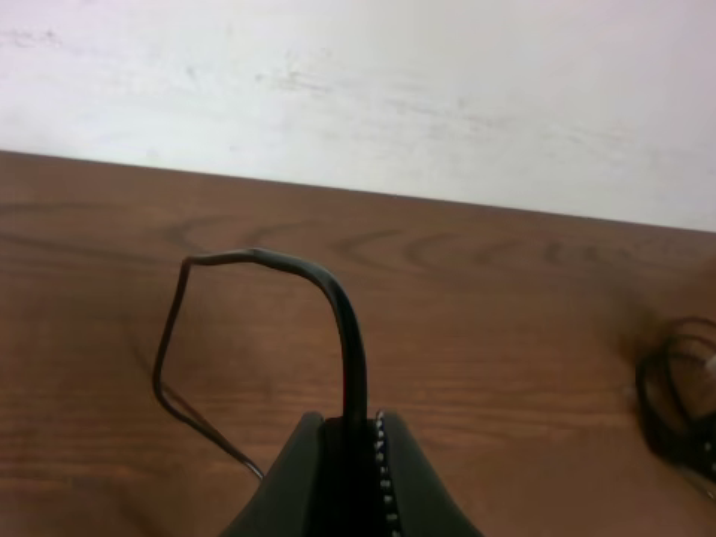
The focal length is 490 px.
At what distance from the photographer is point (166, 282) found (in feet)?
1.613

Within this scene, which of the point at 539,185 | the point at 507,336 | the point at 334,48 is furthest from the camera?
the point at 539,185

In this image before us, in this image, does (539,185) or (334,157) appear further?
(539,185)

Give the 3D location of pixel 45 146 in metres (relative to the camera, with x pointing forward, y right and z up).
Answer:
(0.527, -0.345, 0.134)

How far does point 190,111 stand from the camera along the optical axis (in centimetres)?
52.8

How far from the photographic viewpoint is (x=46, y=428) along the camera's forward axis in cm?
37.9

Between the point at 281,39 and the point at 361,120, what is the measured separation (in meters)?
0.138

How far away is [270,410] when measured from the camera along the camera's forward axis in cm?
44.9

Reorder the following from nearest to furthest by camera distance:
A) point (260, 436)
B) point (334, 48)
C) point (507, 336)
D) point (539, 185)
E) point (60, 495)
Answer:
point (60, 495), point (260, 436), point (334, 48), point (507, 336), point (539, 185)

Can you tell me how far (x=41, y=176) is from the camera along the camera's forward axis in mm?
517

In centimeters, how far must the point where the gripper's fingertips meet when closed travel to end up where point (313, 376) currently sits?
39.9

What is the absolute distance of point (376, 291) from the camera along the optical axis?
579mm

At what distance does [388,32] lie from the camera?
50.1cm

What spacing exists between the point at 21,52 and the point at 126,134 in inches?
4.67

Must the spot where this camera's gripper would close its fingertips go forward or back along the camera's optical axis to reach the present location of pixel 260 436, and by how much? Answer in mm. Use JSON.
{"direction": "forward", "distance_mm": 337}

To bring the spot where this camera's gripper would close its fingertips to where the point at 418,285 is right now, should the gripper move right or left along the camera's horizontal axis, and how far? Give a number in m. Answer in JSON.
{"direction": "right", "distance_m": 0.077}

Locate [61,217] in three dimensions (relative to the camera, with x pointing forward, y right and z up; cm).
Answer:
(49.7, -30.8, 5.4)

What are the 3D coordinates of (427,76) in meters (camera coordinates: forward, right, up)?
(0.552, 0.079, 0.219)

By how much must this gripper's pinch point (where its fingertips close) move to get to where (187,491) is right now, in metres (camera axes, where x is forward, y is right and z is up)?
(0.291, -0.136, -0.146)

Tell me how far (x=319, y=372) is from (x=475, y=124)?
1.212 ft

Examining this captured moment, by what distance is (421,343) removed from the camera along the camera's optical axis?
55.5 cm

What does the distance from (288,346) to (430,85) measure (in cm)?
33.8

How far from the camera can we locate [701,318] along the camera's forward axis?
772mm

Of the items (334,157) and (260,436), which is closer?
(260,436)

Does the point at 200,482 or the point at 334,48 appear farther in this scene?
the point at 334,48

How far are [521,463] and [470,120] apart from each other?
1.335ft

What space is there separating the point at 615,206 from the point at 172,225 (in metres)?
0.706
